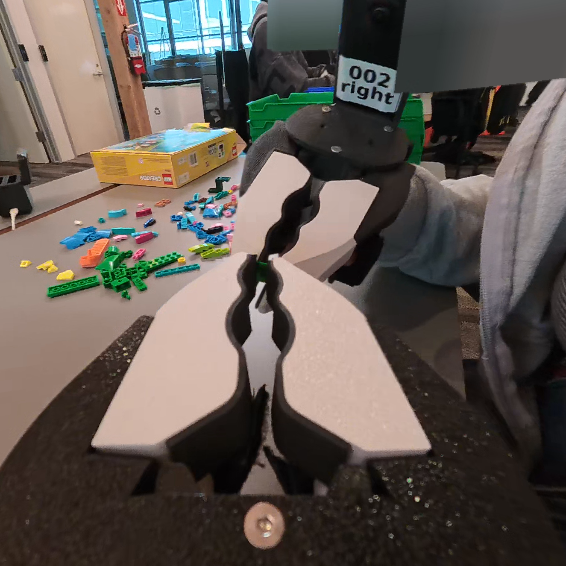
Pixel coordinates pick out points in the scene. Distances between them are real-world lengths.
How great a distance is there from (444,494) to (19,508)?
0.069 meters

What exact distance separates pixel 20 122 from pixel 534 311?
17.051 feet

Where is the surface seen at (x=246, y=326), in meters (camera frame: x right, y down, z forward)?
(-0.012, 0.014, 0.105)

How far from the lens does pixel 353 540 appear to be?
4.8cm

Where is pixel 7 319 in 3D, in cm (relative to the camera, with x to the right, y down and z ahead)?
(-25.3, 3.4, 29.8)

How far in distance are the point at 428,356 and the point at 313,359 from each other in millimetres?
203

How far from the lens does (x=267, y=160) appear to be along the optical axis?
192mm

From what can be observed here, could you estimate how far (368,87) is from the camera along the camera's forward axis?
0.205 metres

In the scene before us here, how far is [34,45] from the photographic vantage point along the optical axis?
11.744ft

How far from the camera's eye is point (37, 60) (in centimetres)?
363.1

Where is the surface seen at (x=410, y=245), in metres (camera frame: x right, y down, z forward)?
(0.109, -0.032, 0.306)

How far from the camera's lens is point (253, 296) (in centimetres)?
11.9

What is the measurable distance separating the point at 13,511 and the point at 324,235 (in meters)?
0.141

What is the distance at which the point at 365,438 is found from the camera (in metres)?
0.066

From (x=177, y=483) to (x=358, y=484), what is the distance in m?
0.030

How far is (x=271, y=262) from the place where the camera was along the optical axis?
121mm

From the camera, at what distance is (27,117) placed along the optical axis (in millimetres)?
3798
